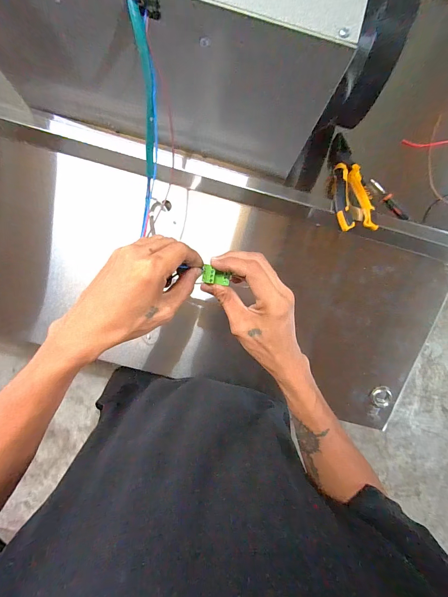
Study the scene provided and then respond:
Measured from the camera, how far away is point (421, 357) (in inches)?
57.00

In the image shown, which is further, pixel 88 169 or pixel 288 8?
pixel 88 169

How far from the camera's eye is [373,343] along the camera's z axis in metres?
0.54

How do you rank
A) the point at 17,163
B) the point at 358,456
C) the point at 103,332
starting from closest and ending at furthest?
1. the point at 103,332
2. the point at 358,456
3. the point at 17,163

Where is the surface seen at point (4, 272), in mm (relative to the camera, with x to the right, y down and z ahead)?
(-1233, -145, 1662)

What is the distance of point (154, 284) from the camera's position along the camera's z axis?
25.9cm

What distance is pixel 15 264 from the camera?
5.672ft

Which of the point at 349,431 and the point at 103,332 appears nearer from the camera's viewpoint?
the point at 103,332

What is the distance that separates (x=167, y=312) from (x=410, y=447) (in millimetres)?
1604

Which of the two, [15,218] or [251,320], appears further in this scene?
[15,218]

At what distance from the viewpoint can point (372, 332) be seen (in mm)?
539

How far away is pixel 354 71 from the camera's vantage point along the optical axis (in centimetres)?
32.8

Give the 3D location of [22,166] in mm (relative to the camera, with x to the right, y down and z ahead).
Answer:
(-1049, -684, 1535)

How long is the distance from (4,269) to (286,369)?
1874 mm

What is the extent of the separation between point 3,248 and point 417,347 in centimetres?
190.9

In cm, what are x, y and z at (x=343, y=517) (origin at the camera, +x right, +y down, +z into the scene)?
(13.5, 24.8, 33.4)

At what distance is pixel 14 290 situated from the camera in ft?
5.38

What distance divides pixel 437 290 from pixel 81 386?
1.35 metres

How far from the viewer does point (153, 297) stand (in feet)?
0.87

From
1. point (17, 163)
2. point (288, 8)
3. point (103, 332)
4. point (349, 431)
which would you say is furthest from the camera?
point (17, 163)

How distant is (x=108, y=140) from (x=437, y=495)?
1.87 meters

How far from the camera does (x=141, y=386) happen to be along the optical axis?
1.813ft

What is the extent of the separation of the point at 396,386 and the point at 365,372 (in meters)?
0.06
